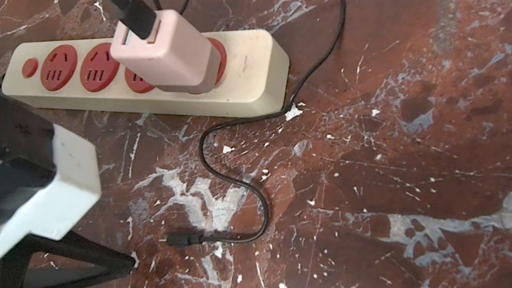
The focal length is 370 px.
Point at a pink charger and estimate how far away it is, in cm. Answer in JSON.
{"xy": [175, 58], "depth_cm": 18.7}
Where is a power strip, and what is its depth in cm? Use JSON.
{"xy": [67, 74], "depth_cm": 28.2}
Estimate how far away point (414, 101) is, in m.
0.210
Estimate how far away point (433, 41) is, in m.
0.216
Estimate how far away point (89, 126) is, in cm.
30.2
